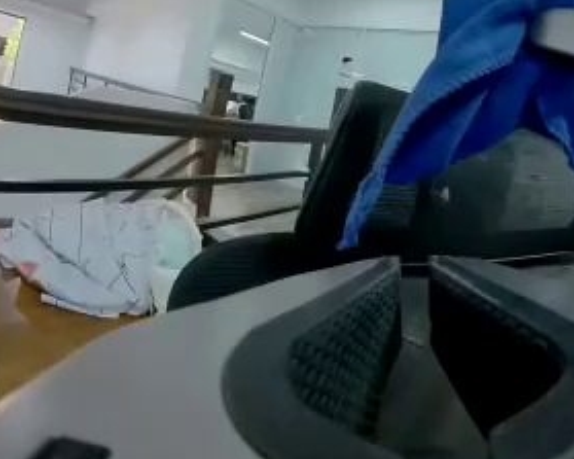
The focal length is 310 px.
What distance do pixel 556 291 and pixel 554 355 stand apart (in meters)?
0.022

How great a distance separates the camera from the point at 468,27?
0.367 ft

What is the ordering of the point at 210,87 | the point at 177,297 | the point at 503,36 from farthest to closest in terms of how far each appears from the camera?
the point at 210,87 > the point at 177,297 > the point at 503,36

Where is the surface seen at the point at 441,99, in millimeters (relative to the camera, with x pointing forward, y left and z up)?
(133, -75, 63)

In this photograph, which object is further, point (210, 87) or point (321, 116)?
point (321, 116)

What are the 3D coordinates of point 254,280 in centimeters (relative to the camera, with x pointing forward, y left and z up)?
(26.7, 2.6, -4.0)

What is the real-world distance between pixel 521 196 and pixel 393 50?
379.1 centimetres

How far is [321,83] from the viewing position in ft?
13.181

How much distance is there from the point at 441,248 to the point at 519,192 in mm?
109

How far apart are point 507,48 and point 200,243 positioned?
0.453 m

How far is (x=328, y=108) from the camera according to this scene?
402.9 cm

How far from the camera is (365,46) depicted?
3474 millimetres

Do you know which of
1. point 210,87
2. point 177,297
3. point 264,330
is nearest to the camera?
point 264,330

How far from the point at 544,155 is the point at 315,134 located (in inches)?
52.80

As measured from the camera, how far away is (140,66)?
3709mm

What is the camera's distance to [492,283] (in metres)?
0.078

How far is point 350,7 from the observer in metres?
3.317

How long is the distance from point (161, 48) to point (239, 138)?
2.948 m

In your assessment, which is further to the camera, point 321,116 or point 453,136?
point 321,116

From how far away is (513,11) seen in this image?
100 millimetres

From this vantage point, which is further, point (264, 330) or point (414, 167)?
point (414, 167)

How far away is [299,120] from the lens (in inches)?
171.51

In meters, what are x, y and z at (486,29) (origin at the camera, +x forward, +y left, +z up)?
(0.109, -0.095, 0.096)
